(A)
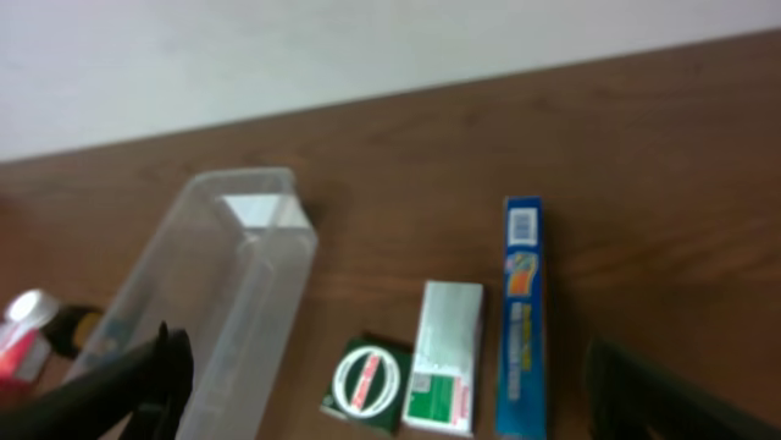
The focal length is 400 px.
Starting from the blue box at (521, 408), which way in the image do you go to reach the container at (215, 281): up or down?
up
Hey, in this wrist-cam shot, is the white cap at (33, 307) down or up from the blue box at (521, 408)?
up
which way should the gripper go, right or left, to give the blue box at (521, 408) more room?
left
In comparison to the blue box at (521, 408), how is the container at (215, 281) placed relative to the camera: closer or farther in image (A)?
farther
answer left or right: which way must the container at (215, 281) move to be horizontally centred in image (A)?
right
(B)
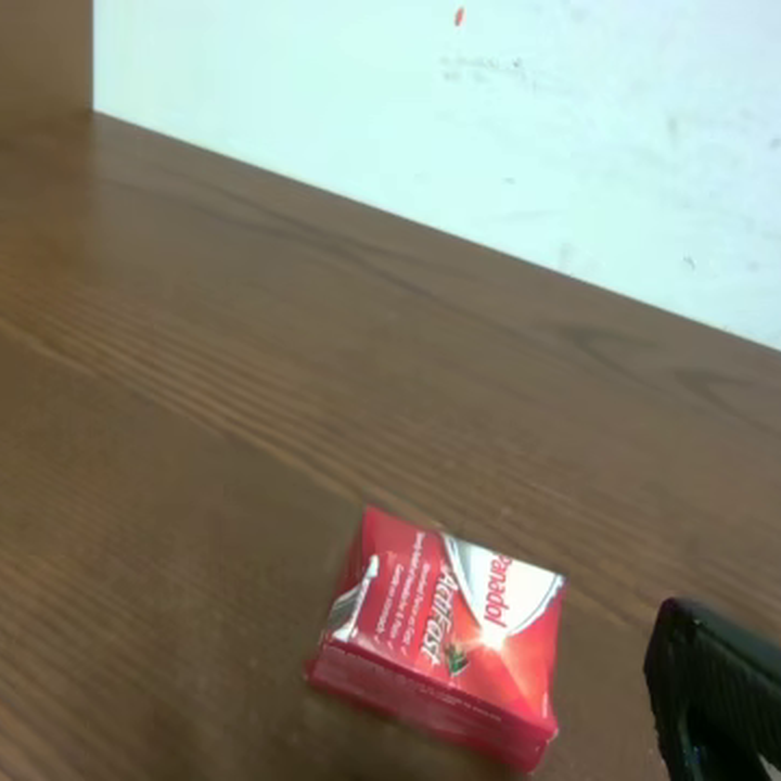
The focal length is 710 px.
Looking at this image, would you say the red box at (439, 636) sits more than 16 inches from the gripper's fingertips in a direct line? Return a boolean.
false
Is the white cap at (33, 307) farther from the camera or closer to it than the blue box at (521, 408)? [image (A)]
farther
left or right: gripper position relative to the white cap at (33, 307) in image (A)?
right
